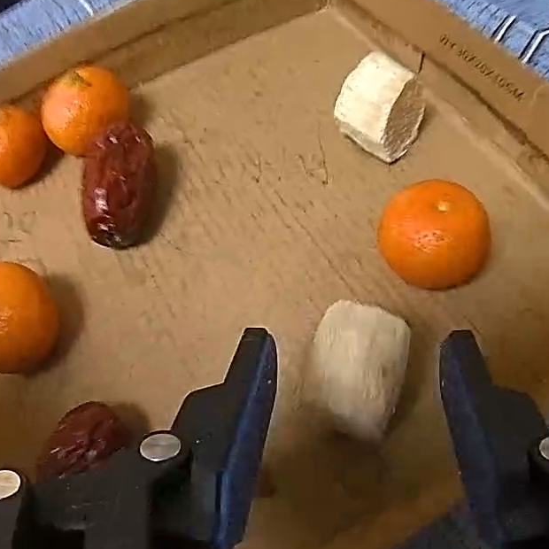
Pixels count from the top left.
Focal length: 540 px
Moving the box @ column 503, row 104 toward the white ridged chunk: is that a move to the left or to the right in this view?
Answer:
Left
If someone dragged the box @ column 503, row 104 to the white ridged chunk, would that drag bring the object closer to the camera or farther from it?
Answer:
Closer
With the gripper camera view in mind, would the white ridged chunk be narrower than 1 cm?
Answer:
No
